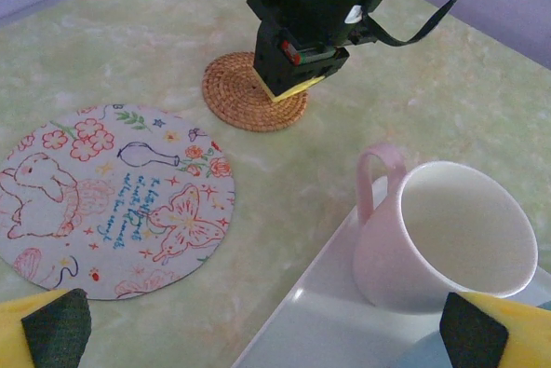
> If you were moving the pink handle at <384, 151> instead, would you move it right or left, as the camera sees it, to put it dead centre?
left
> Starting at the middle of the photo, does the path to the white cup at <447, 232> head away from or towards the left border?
away from
